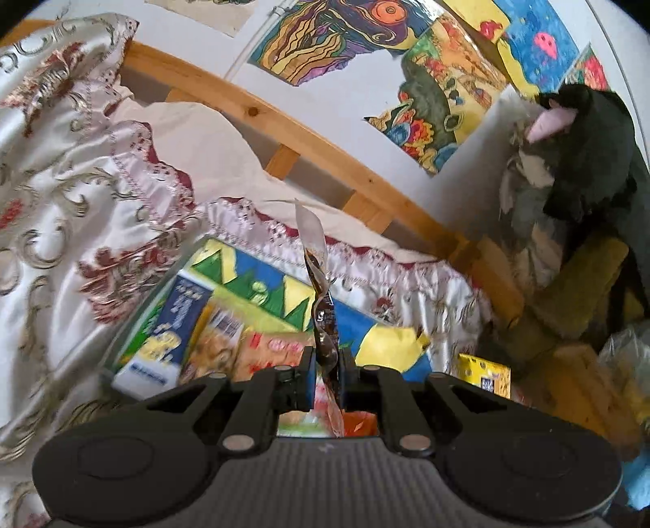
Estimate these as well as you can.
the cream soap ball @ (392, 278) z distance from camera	cream soap ball not visible
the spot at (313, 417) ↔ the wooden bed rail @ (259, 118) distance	52.5 centimetres
